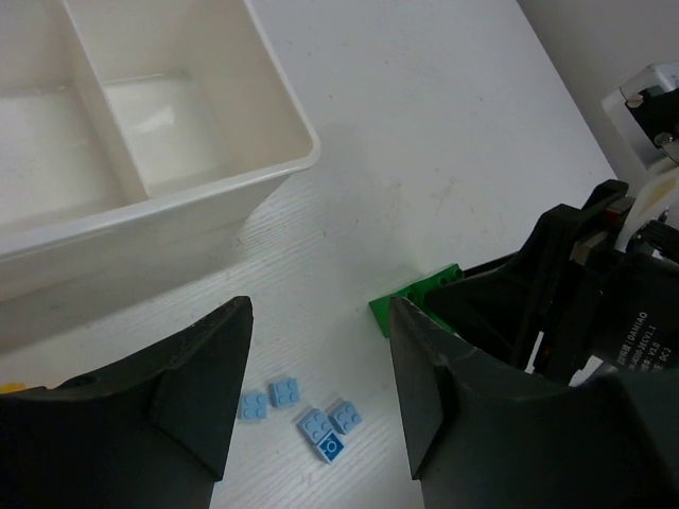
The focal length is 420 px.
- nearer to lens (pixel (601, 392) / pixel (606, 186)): pixel (601, 392)
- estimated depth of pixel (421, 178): 39 cm
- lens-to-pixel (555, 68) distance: 56 cm
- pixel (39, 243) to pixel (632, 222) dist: 24 cm
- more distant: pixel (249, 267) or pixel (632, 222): pixel (249, 267)
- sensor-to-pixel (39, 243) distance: 16 cm
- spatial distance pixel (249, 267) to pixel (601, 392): 26 cm
